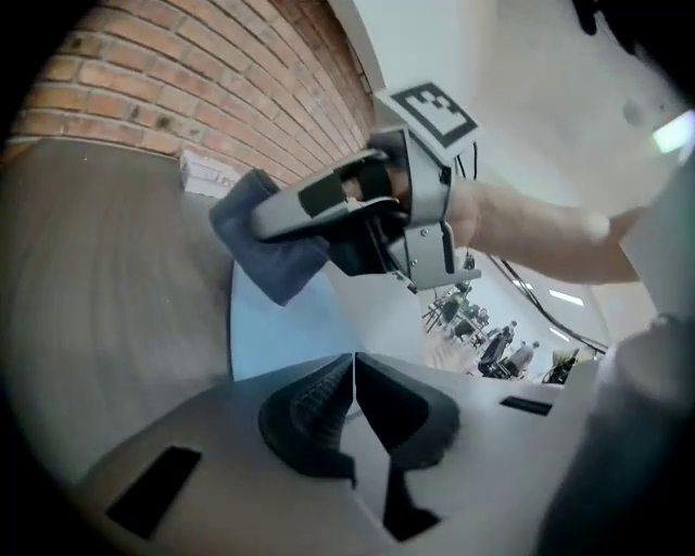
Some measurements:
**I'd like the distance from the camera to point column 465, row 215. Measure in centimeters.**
approx. 12.6 centimeters

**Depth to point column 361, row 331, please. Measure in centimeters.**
approx. 24.6 centimeters

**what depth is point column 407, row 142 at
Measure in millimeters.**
approx. 96 millimeters

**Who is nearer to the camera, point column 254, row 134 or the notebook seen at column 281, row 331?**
the notebook seen at column 281, row 331

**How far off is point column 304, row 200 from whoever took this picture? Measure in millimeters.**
approx. 113 millimeters

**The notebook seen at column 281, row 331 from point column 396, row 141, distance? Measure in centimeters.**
approx. 18.9 centimeters

